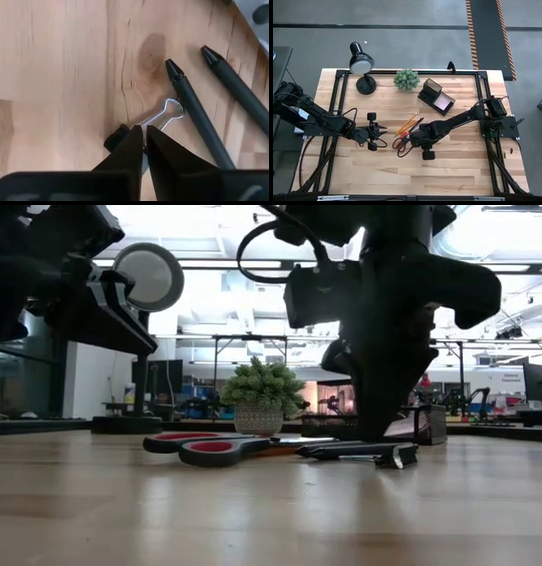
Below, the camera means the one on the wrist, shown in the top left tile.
Operator: which direction should the robot hand go, and how much, to face the small black binder clip at (114, 137) straight on
Report lengths in mm. No need to be exact. Reply in plain English.
Robot: Approximately 21 millimetres left and 11 millimetres down.
Operator: remaining end effector advance to the small black binder clip at (114, 137) in mm? No need to be exact. Reply in plain English.
Robot: 14 millimetres in the pointing direction.
